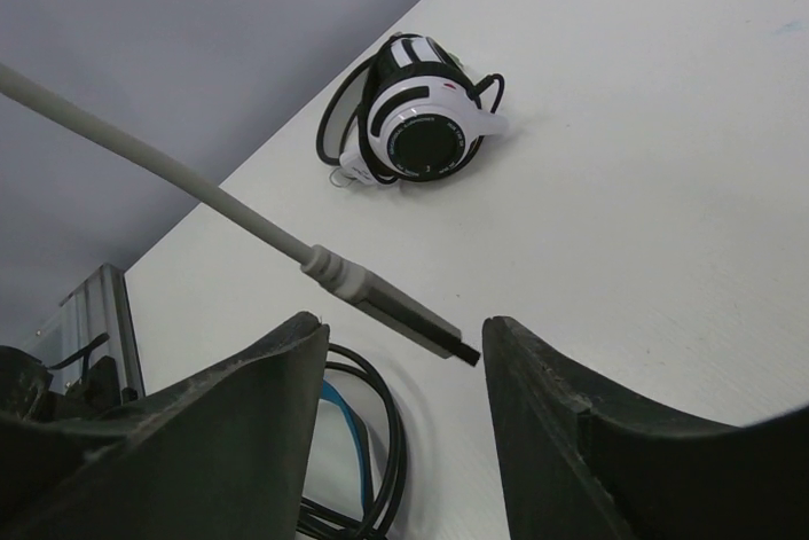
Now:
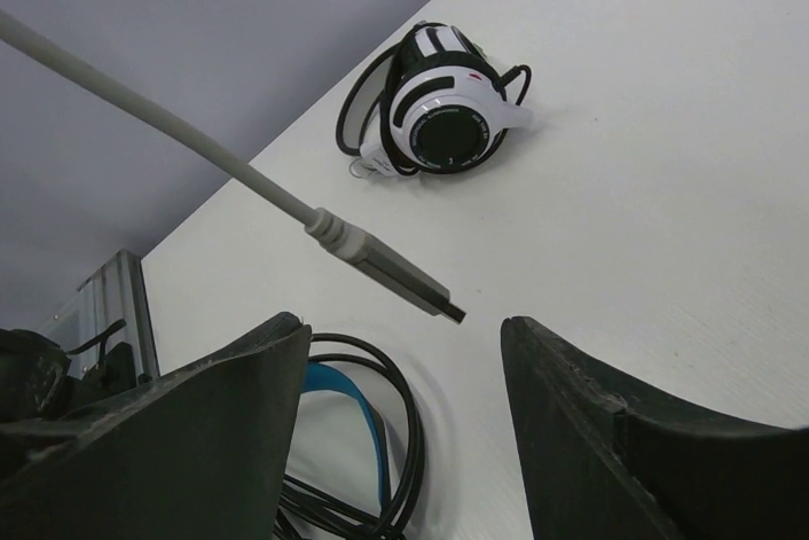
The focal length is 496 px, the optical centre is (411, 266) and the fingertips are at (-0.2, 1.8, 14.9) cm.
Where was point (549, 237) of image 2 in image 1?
[525, 241]
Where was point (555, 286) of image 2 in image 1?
[531, 288]
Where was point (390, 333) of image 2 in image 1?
[369, 338]
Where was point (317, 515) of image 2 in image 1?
[302, 521]
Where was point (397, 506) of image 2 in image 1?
[379, 509]
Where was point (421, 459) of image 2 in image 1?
[402, 461]
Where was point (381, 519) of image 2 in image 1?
[363, 523]
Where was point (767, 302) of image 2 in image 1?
[732, 298]
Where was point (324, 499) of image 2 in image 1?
[308, 505]
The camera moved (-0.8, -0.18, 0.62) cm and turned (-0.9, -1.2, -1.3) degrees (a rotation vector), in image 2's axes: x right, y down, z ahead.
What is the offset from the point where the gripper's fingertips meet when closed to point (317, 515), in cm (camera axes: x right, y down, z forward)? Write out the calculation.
Same point in image 1: (302, 521)
Lens distortion: small, but there's too little parallax to triangulate reliably
Depth ~ 30.5 cm
Right of the camera ~ -5.8 cm
Down from the camera ~ 15.5 cm
Offset = (right, down, depth) - fingertips = (-5.8, 15.5, 30.5) - (-0.2, 1.8, 14.9) = (-5.6, 13.7, 15.6) cm
Would closing now pinch that exact spot? no
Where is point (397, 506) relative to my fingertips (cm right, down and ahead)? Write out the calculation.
Same point in image 1: (379, 509)
Lens distortion: small
With the camera's turn undone = (379, 509) rotated by (0.9, 1.2, 1.3) degrees = (384, 498)
Disparity in x = 384 - 397 = -13 px
Pixels from centre = 384 - 411 = -27 px
Depth = (focal length * move right - pixels from centre * move ahead) / disparity = (496 * (-0.8) - (-27) * 0.62) / (-13) = (-396.8 - (-16.74)) / (-13) = -380.06 / (-13) = 29.2 cm
Right of the camera = (x - centre x) * depth / focal length = (397 - 411) * 29.2 / 496 = -0.8 cm
Down from the camera = (y - centre y) * depth / focal length = (506 - 266) * 29.2 / 496 = 14.1 cm
Offset = (right, down, depth) - fingertips = (-0.8, 14.1, 29.2) - (-0.2, 1.8, 14.9) = (-0.6, 12.3, 14.3) cm
Would closing now pinch that exact spot? no
